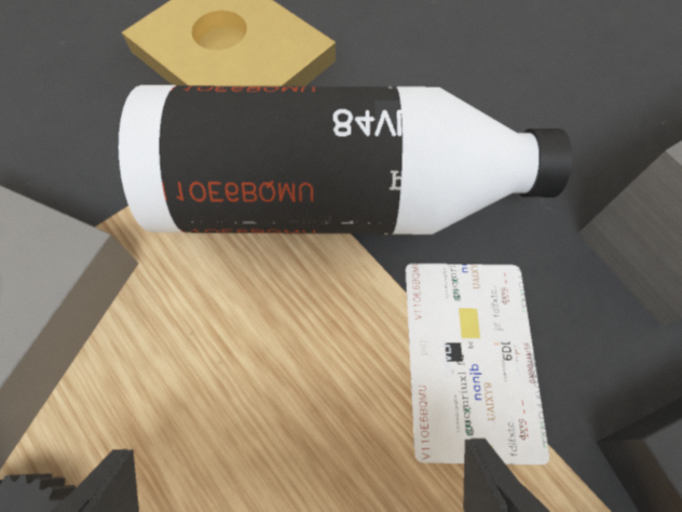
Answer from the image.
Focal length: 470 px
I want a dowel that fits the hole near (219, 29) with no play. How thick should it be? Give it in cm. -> 3.1
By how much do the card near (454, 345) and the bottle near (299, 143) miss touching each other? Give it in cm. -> 1.6
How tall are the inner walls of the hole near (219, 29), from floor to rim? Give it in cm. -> 1.2
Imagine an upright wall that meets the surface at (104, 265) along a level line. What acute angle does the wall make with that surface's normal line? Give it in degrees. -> 90
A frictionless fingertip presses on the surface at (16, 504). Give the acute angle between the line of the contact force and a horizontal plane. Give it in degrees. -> 90
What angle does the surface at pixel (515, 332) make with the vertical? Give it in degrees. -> 90
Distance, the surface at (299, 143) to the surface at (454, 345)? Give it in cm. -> 10.9
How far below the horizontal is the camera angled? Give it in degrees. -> 66
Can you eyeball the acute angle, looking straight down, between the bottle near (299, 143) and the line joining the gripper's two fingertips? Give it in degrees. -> 2
